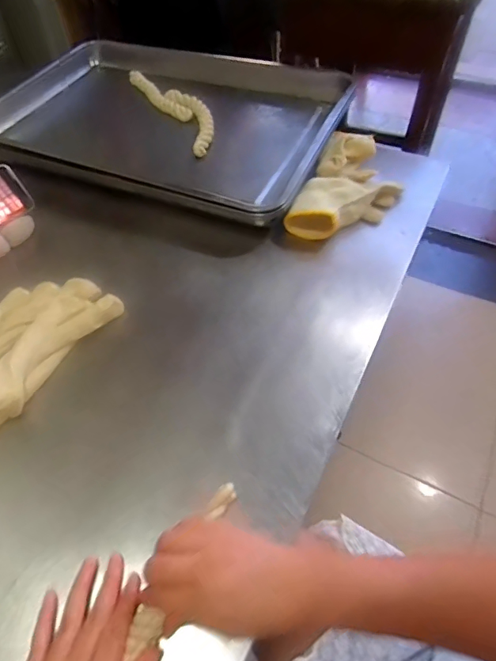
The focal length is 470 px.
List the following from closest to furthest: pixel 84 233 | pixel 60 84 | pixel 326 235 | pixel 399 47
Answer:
pixel 326 235
pixel 84 233
pixel 60 84
pixel 399 47

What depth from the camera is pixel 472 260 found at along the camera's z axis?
1.618 m

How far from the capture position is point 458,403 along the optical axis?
1489 mm

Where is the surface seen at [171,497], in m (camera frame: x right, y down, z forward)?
(-0.076, 0.161, 0.470)

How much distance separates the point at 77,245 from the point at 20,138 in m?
0.286

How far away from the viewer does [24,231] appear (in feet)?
2.229

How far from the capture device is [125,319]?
57.2 cm

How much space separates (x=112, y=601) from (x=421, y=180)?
27.12 inches

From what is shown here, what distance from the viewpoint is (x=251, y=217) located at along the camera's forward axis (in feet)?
2.098

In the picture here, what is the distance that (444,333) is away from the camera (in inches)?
56.84

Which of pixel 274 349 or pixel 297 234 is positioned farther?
pixel 297 234

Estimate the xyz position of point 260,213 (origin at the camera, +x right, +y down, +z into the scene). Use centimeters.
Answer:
(1.6, -16.0, 63.5)

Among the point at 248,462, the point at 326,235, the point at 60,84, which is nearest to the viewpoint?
the point at 248,462

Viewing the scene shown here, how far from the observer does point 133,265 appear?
0.647m

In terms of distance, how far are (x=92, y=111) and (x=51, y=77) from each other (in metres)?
0.155

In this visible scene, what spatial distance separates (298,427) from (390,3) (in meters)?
0.889

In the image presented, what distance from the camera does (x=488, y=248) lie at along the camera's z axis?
1.589 metres

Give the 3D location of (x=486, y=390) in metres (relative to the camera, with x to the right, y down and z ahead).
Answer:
(0.697, 0.171, 1.476)

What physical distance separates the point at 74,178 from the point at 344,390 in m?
0.551

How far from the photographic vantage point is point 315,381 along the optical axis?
0.534 m

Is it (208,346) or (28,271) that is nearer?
(208,346)

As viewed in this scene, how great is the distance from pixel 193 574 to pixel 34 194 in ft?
2.028

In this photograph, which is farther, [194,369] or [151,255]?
[151,255]
